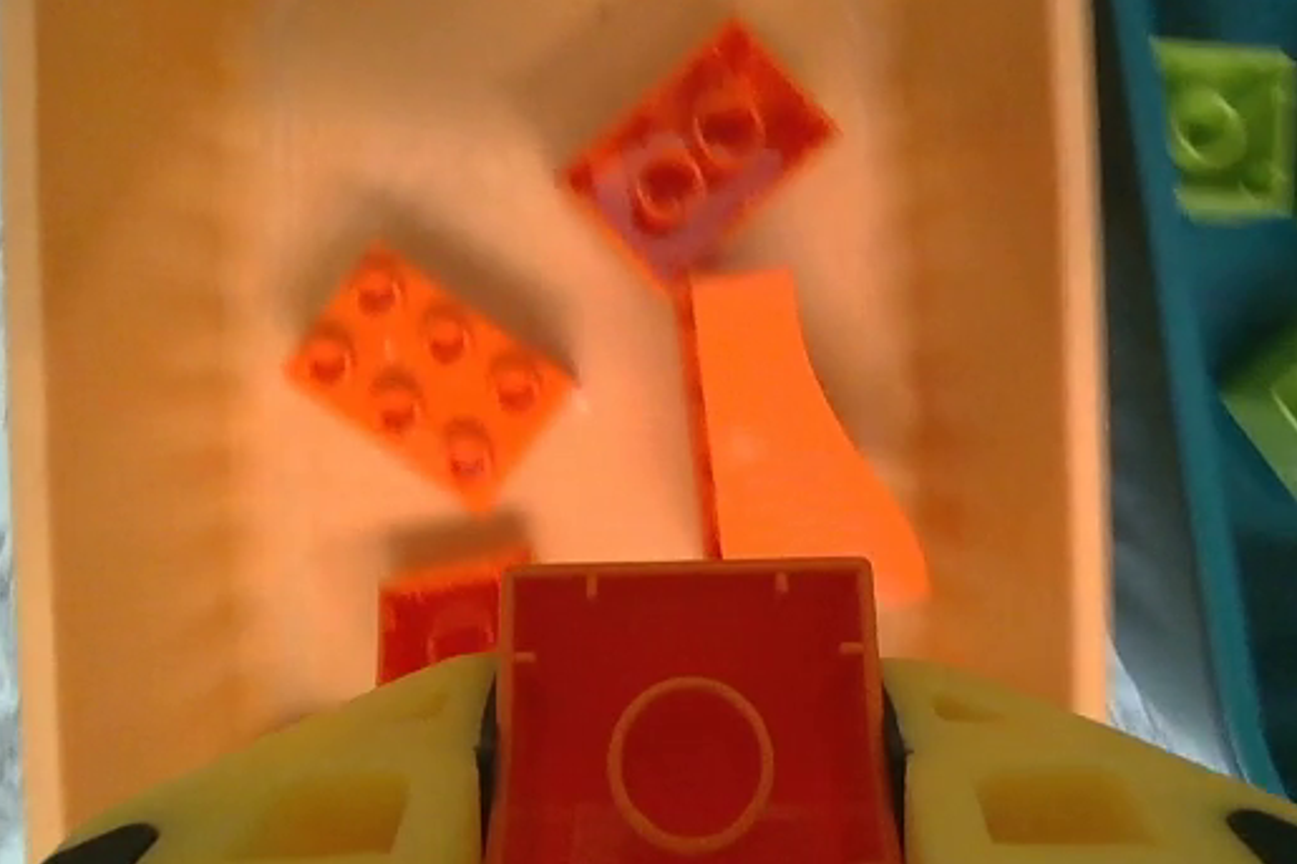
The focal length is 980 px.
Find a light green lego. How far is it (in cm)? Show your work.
Pixel: (1230, 96)
Edge pixels: (1225, 46), (1225, 220)
Apparent size = 220 - 46 = 174 px
Physical size: about 3.5 cm
Depth = focal length * physical size / apparent size = 980 * 3.5 / 174 = 19.7 cm
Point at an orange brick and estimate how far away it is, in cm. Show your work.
Pixel: (401, 361)
Edge pixels: (329, 308), (527, 446)
Apparent size = sqrt((527 - 329)^2 + (446 - 308)^2) = 241 px
Physical size: about 4.6 cm
Depth = focal length * physical size / apparent size = 980 * 4.6 / 241 = 18.7 cm
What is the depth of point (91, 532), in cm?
15.0
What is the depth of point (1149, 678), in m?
0.203
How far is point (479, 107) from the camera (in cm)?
20.7
